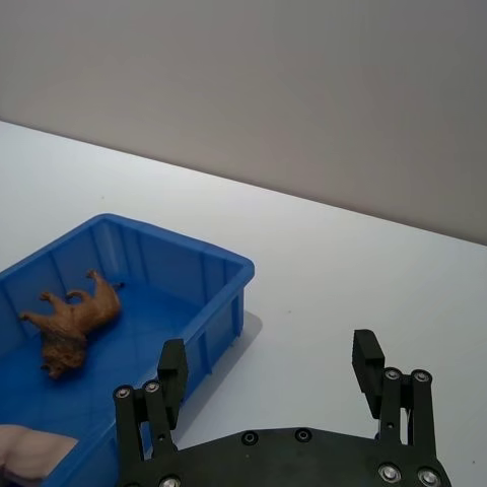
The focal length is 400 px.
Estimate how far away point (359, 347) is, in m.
0.17
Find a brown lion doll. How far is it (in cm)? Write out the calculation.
Pixel: (71, 321)
Edge pixels: (42, 339), (119, 304)
Apparent size = √((119 − 42)² + (339 − 304)²) = 85 px
True size ≈ 6.9 cm
Distance from the camera = focal length × true size / apparent size = 400 × 6.9 / 85 = 32.5 cm
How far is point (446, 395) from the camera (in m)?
0.31
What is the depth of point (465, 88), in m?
0.41
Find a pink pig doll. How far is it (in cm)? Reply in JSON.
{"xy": [12, 447], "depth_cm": 23.9}
